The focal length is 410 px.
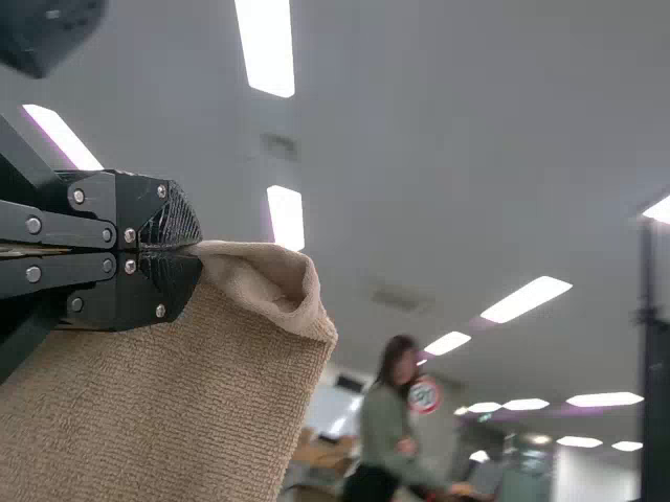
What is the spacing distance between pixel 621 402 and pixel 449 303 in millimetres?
2944

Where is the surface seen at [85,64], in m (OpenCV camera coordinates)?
(-1.867, -1.358, 2.997)

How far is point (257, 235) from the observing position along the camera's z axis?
483.6cm

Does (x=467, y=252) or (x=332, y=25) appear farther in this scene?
(x=467, y=252)

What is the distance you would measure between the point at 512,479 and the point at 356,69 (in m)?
7.065

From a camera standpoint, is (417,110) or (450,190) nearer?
(417,110)

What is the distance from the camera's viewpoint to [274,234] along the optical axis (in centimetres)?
461.4

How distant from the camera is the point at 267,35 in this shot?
2225 millimetres

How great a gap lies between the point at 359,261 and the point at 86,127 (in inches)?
116.99

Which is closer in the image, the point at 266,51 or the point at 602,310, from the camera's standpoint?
the point at 266,51

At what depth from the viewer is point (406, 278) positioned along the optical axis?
4.494 m

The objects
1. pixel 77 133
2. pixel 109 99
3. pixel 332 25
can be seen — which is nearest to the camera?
pixel 332 25

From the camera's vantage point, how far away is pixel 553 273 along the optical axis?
134.94 inches

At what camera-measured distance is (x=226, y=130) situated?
3.167 metres

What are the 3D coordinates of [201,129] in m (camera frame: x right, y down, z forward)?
(-1.098, -0.953, 3.267)

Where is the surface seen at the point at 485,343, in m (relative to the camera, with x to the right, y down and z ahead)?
(1.902, 1.248, 5.381)

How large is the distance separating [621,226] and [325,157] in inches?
80.60

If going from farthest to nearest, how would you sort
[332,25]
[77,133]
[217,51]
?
1. [77,133]
2. [217,51]
3. [332,25]

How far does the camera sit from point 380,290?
5.037 metres

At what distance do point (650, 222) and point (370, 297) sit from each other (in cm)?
367.5

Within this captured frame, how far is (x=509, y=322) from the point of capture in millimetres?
4593

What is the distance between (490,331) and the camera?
4.955 meters

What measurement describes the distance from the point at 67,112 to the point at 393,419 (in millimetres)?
3833
